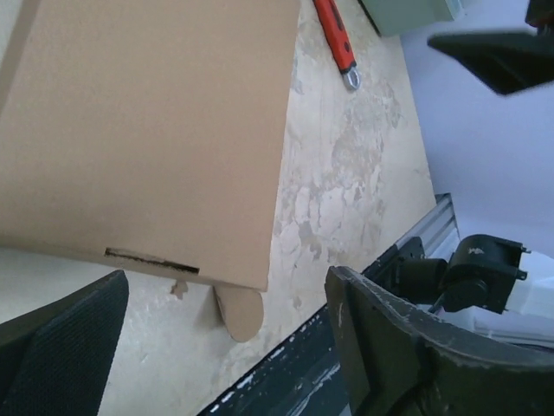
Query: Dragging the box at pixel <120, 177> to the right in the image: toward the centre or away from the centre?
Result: Toward the centre.
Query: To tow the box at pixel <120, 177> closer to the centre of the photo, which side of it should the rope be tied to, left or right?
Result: Right.
